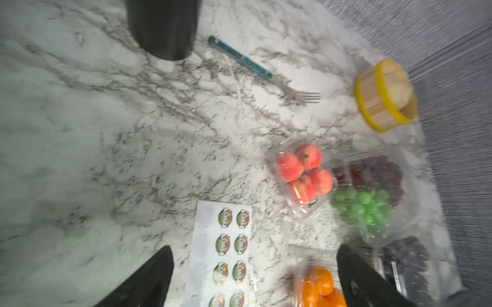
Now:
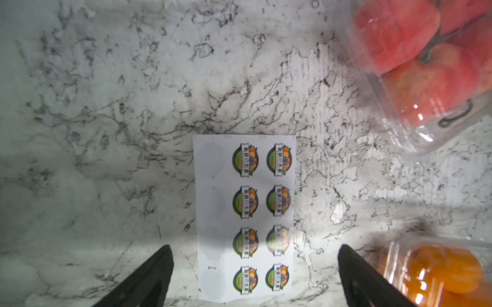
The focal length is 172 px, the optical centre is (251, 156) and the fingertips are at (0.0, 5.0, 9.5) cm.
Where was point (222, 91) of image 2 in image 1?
[217, 178]
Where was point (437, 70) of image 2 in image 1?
[305, 185]
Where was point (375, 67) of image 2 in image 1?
[284, 179]
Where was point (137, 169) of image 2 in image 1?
[157, 219]
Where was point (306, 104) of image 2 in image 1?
[256, 190]
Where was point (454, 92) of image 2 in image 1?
[311, 194]
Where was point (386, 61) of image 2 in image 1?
[288, 178]
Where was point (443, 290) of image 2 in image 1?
[318, 295]
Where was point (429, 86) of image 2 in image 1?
[303, 190]
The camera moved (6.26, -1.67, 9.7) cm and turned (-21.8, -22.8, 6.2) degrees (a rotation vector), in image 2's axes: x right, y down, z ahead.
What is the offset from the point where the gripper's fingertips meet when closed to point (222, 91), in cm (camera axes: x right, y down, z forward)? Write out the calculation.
Match in image 1: (217, 178)
Lens distortion: small
Without the rotation = (217, 178) rotated by (21.8, 22.8, -6.2) degrees = (286, 110)
Shift in x = 286 − 222 = 64 px
Pixels from centre = 286 − 251 = 35 px
Depth = (focal length × move right − pixels from centre × move ahead) ÷ shift = (172 × 6.26 − 35 × 9.7) ÷ 64 = (1076.72 − 339.5) ÷ 64 = 737.22 ÷ 64 = 11.5 cm
Right of the camera ≈ -2.0 cm
Down from the camera ≈ -4.1 cm
From the fingertips = (right, down, depth) − fingertips = (-2.0, -4.1, 11.5) − (0.0, 5.0, 9.5) = (-2.0, -9.1, 2.0) cm
Between the fingers? no
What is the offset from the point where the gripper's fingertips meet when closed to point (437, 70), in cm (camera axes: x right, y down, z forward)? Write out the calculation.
Match in image 1: (305, 185)
Lens distortion: small
Without the rotation = (305, 185) rotated by (21.8, 22.8, -6.2) degrees = (399, 104)
Shift in x = 399 − 437 = -38 px
Pixels from centre = 399 − 251 = 148 px
Depth = (focal length × move right − pixels from centre × move ahead) ÷ shift = (172 × 6.26 − 148 × 9.7) ÷ (-38) = (1076.72 − 1435.6) ÷ (-38) = -358.88 ÷ (-38) = 9.4 cm
Right of the camera ≈ 10.2 cm
Down from the camera ≈ -4.5 cm
From the fingertips = (right, down, depth) − fingertips = (10.2, -4.5, 9.4) − (0.0, 5.0, 9.5) = (10.2, -9.5, -0.1) cm
Between the fingers? no
